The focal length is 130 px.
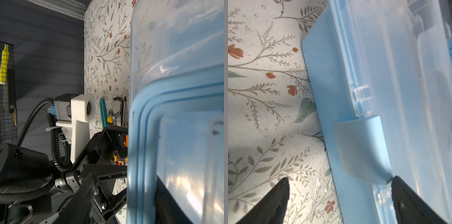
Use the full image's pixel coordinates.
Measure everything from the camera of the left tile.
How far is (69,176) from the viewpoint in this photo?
6.44 inches

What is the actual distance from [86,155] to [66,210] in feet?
0.41

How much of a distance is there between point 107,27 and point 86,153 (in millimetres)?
376

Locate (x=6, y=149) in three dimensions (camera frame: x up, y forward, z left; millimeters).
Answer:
(-45, 175, 134)

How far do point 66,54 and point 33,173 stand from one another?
1.929 feet

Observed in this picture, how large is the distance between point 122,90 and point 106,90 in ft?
0.33

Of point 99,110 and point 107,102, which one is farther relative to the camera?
point 99,110

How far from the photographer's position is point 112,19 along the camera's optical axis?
0.37m

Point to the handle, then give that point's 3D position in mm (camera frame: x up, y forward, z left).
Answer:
(143, 135), at (-12, 69, -18)

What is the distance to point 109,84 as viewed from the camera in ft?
1.34

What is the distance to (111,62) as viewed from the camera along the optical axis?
0.39 m

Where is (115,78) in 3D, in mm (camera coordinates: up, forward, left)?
(95, 373, -11)

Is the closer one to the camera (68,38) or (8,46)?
(8,46)

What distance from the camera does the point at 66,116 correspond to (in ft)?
0.57

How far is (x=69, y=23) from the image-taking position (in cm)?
63.2

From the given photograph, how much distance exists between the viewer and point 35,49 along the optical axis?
58.3 cm

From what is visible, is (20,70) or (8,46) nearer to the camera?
(8,46)

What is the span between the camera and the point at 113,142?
235 millimetres
